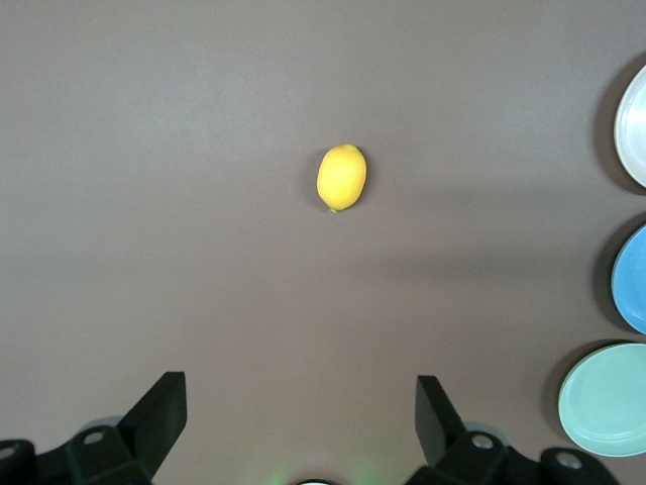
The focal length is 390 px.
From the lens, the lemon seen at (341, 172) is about 496 millimeters away.
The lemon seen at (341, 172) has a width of 60 millimeters.
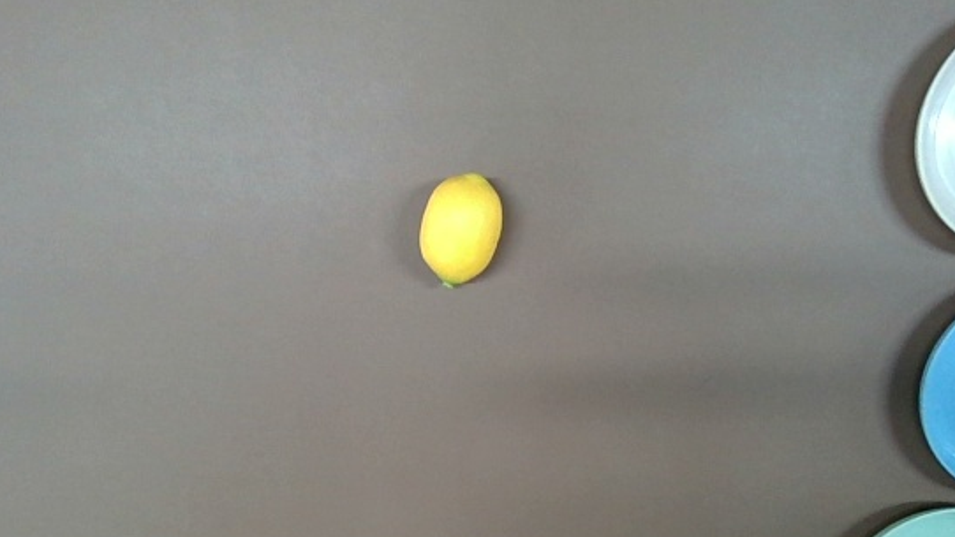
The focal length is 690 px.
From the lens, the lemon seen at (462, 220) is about 518 millimeters away.
